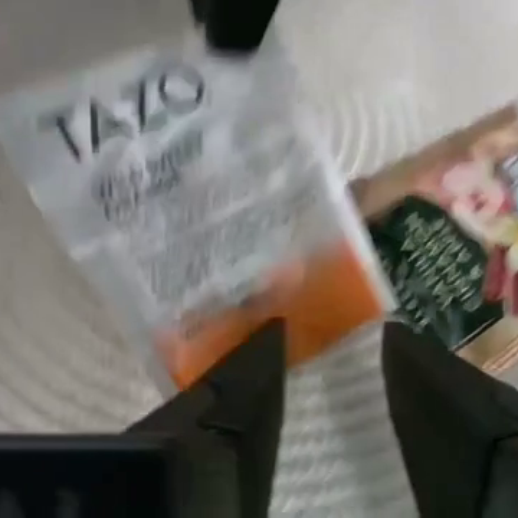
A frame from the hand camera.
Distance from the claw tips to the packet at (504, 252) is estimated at 5.9 cm.
